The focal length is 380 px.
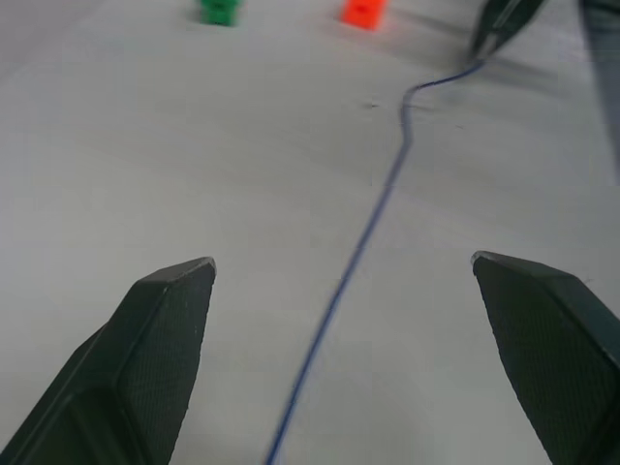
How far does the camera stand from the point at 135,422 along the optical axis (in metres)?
0.059

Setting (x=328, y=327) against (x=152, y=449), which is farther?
(x=328, y=327)

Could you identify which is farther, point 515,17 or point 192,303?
point 515,17

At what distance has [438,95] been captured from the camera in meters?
0.269

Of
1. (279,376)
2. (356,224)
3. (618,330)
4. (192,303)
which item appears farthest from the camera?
(356,224)

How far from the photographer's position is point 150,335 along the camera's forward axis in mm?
64

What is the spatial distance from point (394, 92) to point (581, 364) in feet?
0.775

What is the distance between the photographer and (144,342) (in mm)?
62

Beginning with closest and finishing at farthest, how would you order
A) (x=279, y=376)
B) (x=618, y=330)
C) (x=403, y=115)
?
(x=618, y=330) < (x=279, y=376) < (x=403, y=115)

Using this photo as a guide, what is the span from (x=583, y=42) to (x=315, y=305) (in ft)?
1.175

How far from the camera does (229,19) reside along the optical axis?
290 millimetres

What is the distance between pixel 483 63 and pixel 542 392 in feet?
0.959

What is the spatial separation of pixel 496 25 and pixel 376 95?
94 millimetres

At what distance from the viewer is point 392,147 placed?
234 millimetres

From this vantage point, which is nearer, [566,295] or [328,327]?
[566,295]

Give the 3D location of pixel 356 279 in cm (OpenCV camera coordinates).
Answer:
(2.2, 2.2, 17.8)

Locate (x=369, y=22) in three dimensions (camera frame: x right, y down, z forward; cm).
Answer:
(4.8, -16.8, 30.5)

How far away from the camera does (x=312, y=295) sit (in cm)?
17.0

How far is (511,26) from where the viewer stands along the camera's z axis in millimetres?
256

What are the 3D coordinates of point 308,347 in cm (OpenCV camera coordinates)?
(-0.1, 4.7, 15.6)

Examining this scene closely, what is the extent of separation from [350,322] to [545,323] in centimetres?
10.0

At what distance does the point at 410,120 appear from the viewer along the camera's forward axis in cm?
25.0
